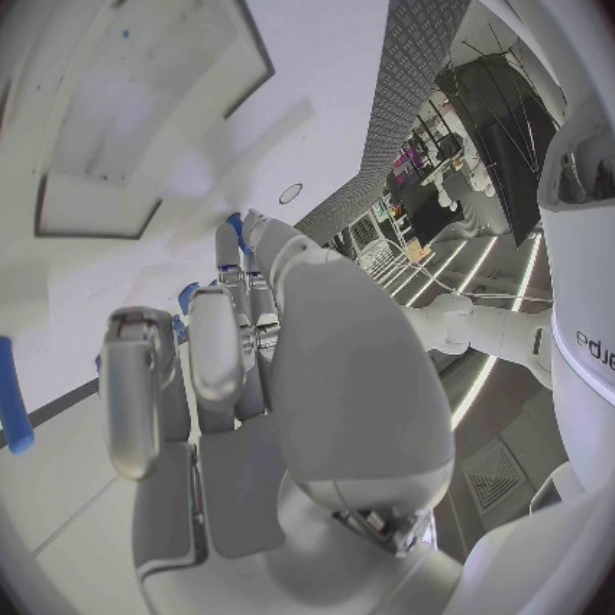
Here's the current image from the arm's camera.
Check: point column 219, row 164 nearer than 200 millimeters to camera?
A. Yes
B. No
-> A
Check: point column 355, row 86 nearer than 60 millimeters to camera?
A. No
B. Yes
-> A
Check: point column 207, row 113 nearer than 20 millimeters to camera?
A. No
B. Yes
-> A
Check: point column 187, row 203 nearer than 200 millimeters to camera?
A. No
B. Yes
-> B
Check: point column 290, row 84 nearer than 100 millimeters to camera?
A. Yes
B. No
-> A
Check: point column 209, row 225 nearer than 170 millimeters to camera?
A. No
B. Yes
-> B
